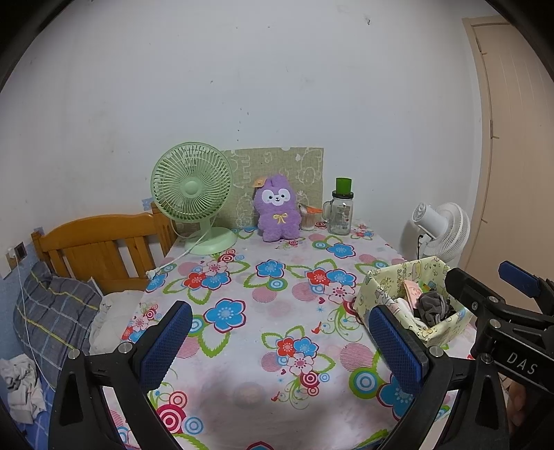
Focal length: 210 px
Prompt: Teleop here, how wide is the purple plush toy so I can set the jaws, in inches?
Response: 5.0 inches

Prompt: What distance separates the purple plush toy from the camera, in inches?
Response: 25.6 inches

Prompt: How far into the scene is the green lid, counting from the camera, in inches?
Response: 24.8 inches

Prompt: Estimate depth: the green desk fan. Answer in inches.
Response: 18.2 inches

